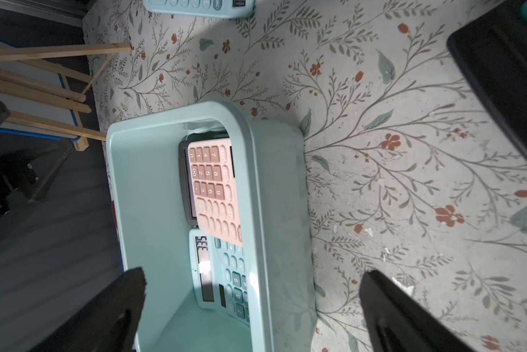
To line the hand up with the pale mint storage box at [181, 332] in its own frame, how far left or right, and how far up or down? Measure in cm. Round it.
left: 10 centimetres, down: 26 centimetres
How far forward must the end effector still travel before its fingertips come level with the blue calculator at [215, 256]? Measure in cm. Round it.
17 centimetres
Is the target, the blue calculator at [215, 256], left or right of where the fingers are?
left
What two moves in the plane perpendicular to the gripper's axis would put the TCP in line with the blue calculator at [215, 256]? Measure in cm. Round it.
left: 6 centimetres, down: 19 centimetres
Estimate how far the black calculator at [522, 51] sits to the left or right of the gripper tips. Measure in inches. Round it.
right: 7 inches
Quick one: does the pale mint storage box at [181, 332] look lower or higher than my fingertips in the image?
lower
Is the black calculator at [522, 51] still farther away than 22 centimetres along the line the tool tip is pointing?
no
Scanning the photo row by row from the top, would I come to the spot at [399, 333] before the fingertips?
no
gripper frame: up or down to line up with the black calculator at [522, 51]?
up
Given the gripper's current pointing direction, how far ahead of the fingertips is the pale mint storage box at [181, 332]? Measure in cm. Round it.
12 centimetres
